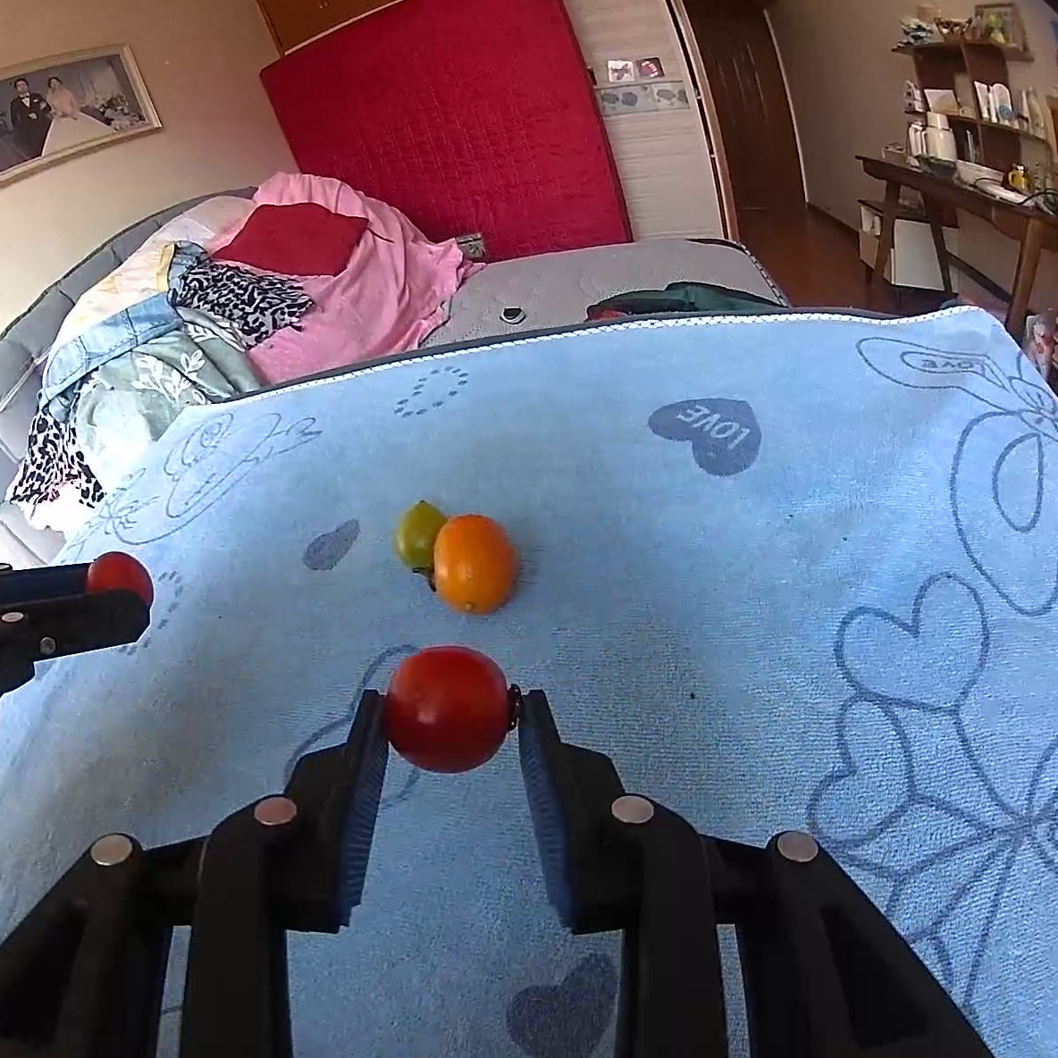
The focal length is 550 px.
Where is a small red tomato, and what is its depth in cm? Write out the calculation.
Position in the image: (447, 701)
Endpoints: (447, 645), (447, 772)
Apparent span = 772 - 645 = 127 px
Physical span ≈ 2.8 cm
Distance from the camera = focal length × physical span / apparent span = 550 × 2.8 / 127 = 12.1 cm
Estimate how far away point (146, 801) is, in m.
0.21
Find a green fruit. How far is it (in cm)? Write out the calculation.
Position in the image: (417, 527)
Endpoints: (408, 567), (427, 502)
Apparent span = √((427 - 408)² + (567 - 502)²) = 68 px
Physical span ≈ 3.1 cm
Distance from the camera = focal length × physical span / apparent span = 550 × 3.1 / 68 = 25.1 cm
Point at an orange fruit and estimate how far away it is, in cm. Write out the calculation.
Position in the image: (477, 563)
Endpoints: (475, 515), (475, 613)
Apparent span = 613 - 515 = 98 px
Physical span ≈ 4.0 cm
Distance from the camera = focal length × physical span / apparent span = 550 × 4.0 / 98 = 22.4 cm
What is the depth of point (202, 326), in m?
1.02
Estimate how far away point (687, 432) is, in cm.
27.1
